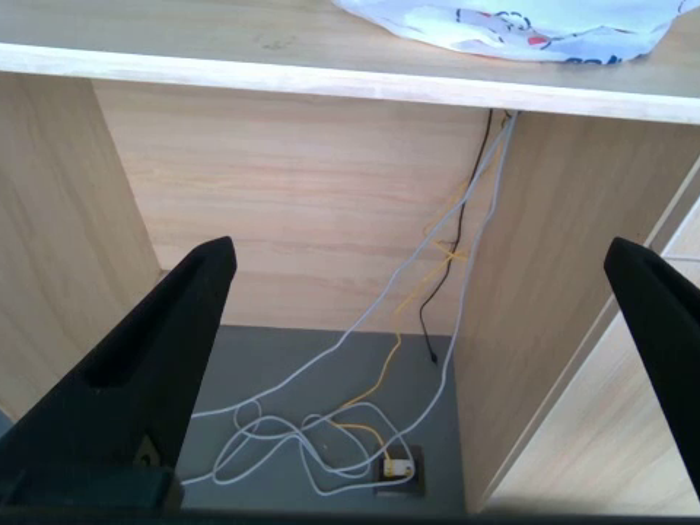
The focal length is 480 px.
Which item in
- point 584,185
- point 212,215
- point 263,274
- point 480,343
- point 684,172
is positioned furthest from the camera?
point 263,274

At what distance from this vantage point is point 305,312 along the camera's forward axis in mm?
1304

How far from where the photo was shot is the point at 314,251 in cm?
114.4

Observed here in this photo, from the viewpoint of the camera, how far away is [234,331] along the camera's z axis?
133.9 cm

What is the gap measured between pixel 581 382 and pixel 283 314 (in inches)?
34.76

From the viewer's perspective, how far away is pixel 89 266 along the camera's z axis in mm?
916

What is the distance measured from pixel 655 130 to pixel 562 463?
0.53 meters

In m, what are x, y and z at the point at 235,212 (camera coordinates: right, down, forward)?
(-0.242, -0.108, 1.082)

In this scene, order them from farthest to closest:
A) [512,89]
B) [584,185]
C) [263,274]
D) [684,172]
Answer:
[263,274]
[584,185]
[684,172]
[512,89]

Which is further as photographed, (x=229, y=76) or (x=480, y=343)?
(x=480, y=343)

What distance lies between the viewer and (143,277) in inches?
44.56

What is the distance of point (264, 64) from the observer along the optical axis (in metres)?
0.31

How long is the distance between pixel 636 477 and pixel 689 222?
0.56 metres

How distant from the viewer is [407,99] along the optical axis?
309mm

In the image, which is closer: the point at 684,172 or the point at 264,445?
the point at 684,172

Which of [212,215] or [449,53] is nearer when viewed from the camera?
[449,53]

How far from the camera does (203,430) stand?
1.16 m

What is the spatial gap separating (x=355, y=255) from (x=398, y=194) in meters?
0.20

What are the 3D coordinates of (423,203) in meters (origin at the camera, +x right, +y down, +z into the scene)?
(0.157, -0.123, 1.015)

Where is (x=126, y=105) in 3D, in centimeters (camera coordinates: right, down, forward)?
(-40.2, -28.5, 92.8)

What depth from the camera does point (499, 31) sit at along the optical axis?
12.39 inches

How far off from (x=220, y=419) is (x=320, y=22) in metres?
1.02

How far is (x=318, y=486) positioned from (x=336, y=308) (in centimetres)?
42.6
